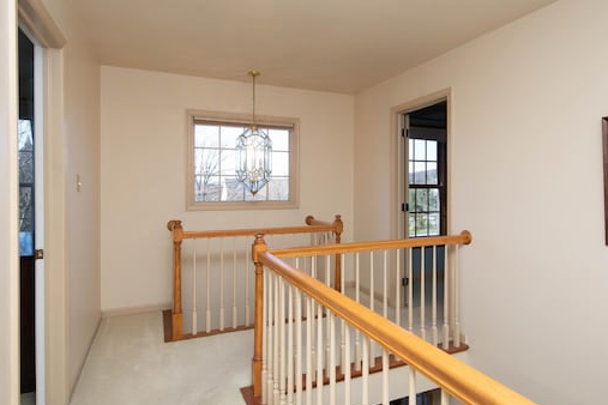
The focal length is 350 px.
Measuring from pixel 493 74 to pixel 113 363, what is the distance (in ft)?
11.5

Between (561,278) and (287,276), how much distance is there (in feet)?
6.03

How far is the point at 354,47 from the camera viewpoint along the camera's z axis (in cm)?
300

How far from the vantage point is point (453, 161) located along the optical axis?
9.88ft

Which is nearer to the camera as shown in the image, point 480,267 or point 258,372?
point 258,372

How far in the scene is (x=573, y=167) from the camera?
213cm

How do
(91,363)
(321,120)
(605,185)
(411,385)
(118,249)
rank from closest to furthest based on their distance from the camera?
(411,385)
(605,185)
(91,363)
(118,249)
(321,120)

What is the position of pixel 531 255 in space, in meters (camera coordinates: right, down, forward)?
(1.58, 0.37, 2.39)

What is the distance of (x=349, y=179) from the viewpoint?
4484 mm

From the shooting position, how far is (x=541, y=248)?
233 centimetres

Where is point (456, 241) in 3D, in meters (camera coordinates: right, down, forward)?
(1.25, 0.32, 2.84)

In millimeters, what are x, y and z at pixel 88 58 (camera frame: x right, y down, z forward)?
(-1693, -1141, 2872)

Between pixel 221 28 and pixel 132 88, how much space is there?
141cm

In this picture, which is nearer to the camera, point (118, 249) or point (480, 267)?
point (480, 267)

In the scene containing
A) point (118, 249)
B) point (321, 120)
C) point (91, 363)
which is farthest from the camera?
point (321, 120)

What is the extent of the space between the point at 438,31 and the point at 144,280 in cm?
351

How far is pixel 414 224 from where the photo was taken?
16.8 ft

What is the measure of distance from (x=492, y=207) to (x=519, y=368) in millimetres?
1163

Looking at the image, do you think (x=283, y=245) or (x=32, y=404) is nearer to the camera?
(x=32, y=404)

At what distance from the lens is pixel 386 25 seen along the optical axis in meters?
2.60

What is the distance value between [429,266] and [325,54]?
3805mm

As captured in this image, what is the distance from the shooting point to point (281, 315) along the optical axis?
5.96 ft

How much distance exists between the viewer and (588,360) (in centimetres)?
208
